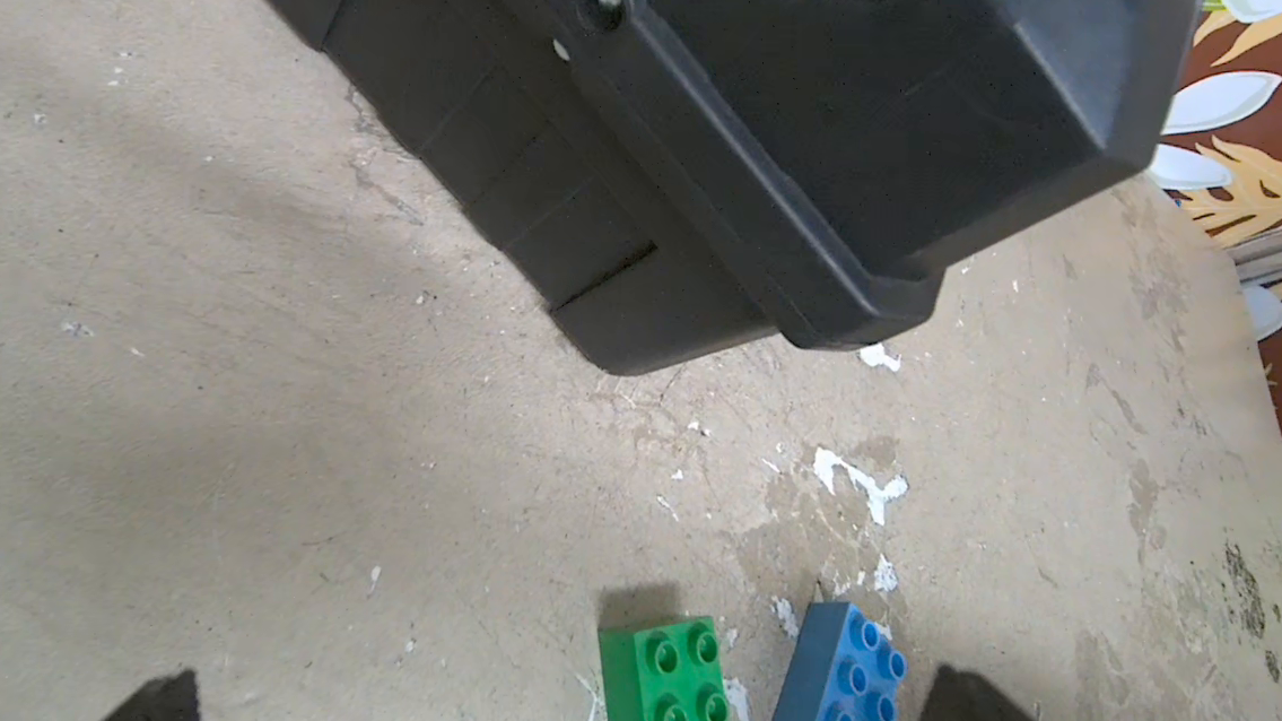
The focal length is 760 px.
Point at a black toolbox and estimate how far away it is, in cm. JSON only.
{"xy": [742, 88], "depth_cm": 16.3}
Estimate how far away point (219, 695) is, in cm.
17.7
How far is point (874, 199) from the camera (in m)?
0.163
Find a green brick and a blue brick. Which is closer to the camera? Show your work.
Green brick: at (666, 710), depth ≈ 21.6 cm
Blue brick: at (833, 719), depth ≈ 25.0 cm
Comparison: 21.6 < 25.0
Closer: green brick
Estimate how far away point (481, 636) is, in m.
0.216
